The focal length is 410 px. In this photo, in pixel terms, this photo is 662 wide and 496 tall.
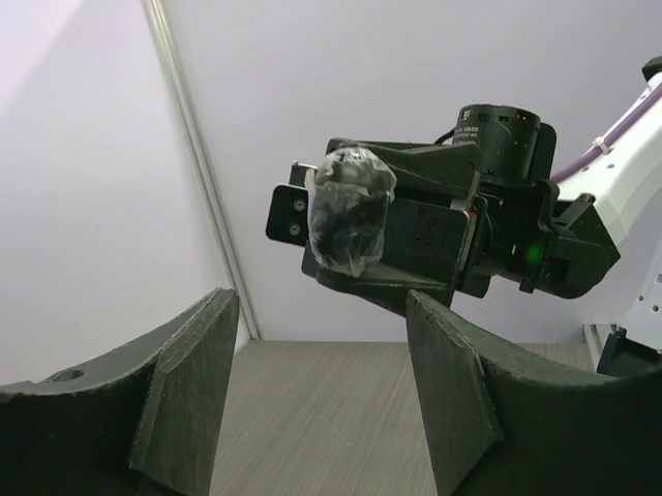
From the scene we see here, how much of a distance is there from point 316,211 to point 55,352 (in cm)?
68.4

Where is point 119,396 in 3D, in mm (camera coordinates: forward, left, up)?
(65, 34, -24)

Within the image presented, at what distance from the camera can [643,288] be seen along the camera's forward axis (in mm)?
392

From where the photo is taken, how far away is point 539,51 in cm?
60.9

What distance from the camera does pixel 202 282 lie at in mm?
913

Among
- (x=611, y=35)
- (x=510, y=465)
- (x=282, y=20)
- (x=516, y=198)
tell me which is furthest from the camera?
(x=282, y=20)

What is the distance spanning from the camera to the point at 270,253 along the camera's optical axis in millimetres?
939

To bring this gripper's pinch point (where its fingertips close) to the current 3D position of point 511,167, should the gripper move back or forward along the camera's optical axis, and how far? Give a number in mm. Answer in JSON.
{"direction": "forward", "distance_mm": 123}

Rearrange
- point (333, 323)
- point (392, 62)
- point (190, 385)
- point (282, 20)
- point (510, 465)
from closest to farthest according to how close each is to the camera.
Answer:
point (510, 465) → point (190, 385) → point (392, 62) → point (282, 20) → point (333, 323)

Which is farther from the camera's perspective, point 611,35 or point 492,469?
point 611,35

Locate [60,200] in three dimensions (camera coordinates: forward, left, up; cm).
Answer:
(65.3, 44.1, 8.0)

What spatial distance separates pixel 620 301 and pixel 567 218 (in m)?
0.494

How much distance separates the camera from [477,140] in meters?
0.274

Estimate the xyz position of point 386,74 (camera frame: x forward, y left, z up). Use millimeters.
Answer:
(708, -95, 307)

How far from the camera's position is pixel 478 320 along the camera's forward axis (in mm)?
780

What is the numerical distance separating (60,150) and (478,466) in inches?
30.52

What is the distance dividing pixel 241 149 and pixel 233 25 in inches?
9.50

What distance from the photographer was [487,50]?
63.5 cm

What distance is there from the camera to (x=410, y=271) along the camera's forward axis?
190mm

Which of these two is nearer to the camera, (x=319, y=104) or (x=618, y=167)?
(x=618, y=167)

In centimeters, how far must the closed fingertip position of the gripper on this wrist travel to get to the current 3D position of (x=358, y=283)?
1.5

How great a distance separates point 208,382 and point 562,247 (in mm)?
266

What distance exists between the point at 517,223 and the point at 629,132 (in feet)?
0.436

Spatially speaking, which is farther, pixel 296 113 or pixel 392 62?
pixel 296 113

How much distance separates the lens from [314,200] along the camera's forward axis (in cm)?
12.0

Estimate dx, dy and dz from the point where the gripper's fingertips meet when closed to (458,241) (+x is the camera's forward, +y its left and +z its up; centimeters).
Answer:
(4.4, -6.4, 2.2)

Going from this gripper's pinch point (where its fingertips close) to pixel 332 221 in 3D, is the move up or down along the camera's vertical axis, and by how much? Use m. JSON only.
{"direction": "up", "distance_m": 0.026}
